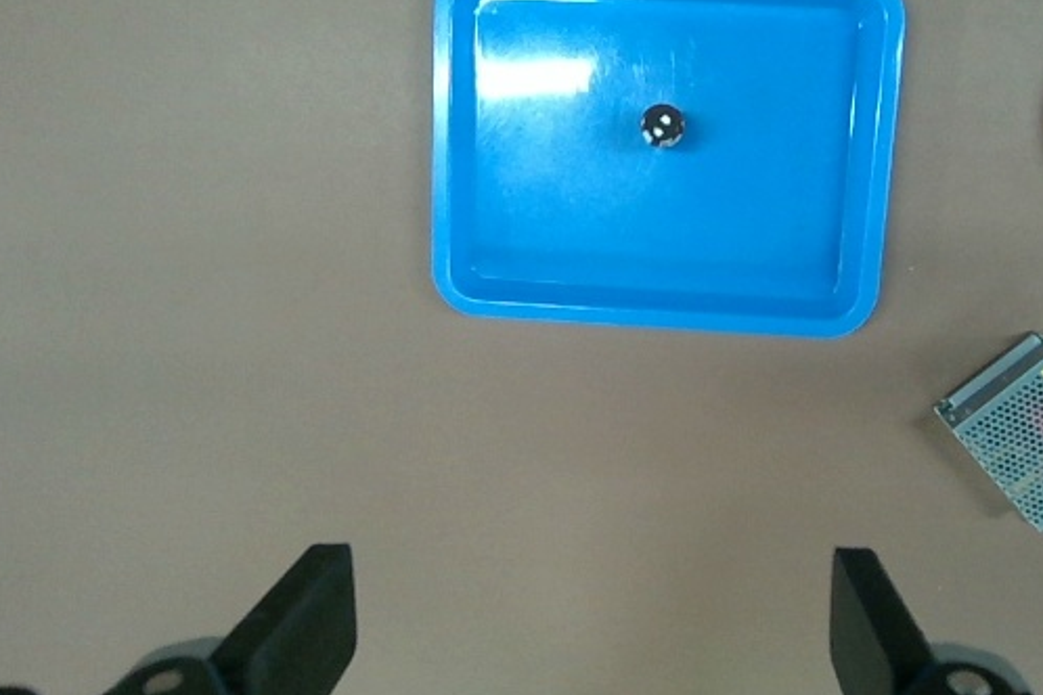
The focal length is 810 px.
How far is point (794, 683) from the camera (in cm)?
69.2
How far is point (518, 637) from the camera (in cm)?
69.5
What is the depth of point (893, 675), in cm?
11.4
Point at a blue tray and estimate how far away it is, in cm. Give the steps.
Location: (736, 229)
Edge pixels: (435, 131), (891, 155)
Size in pixels = sqrt((891 - 435)^2 + (155 - 131)^2) = 457 px
Physical size: about 33.3 cm
Distance from the camera = focal length * physical size / size in pixels = 810 * 33.3 / 457 = 59.0 cm
